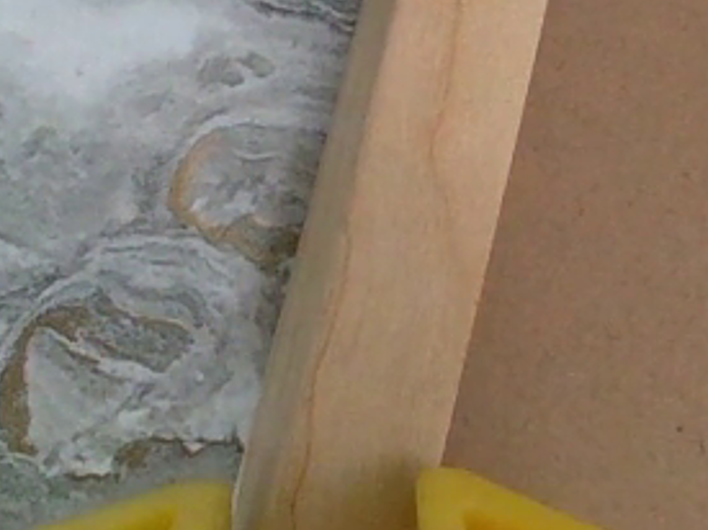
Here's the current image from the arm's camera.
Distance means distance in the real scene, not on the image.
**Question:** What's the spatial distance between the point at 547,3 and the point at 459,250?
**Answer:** 0.032 metres

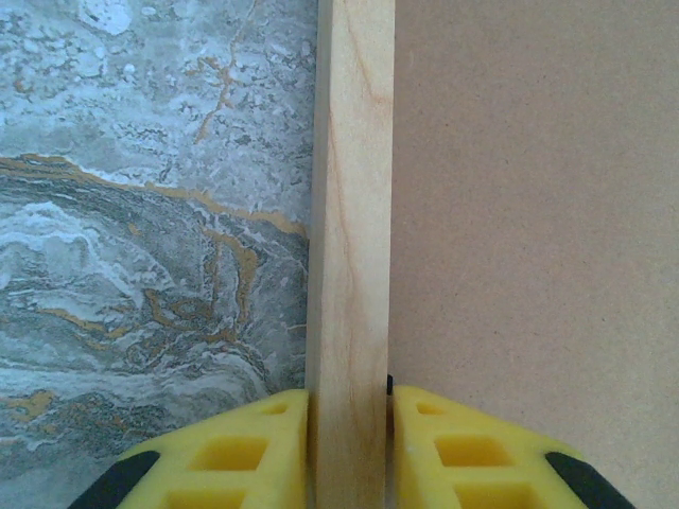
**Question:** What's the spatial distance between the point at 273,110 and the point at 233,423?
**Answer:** 0.070 metres

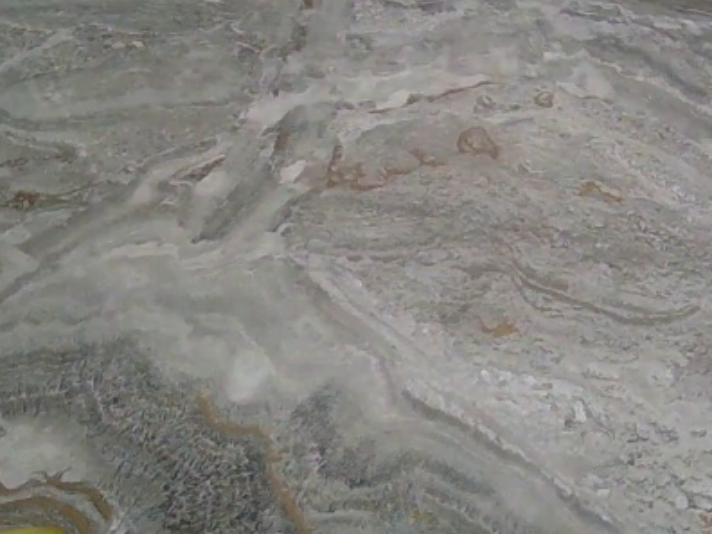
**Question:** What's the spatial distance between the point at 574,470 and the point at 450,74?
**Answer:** 0.155 metres

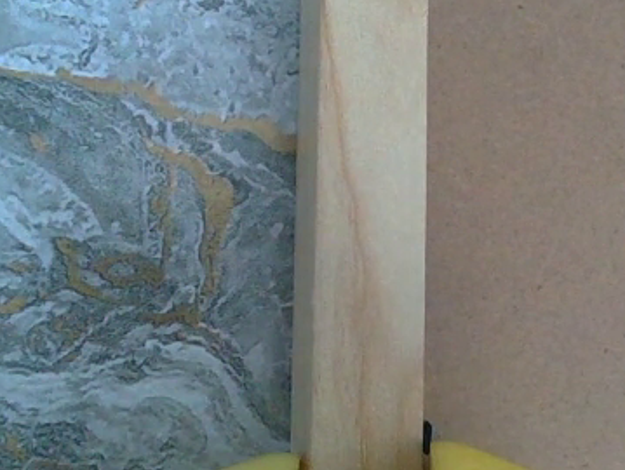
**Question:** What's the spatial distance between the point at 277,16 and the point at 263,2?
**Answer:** 0.003 metres

